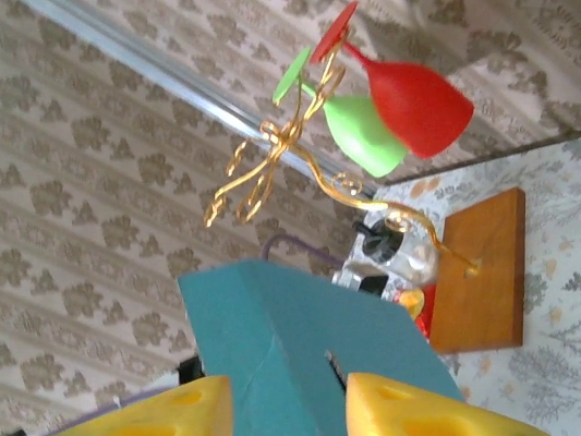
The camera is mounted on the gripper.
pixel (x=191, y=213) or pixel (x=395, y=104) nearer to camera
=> pixel (x=395, y=104)
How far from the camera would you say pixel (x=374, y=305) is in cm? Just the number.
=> 28.2
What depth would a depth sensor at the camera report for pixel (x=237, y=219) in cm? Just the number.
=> 89.9
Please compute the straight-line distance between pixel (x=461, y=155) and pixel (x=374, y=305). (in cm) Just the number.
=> 51.0
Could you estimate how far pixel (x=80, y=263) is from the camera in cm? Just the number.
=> 77.8
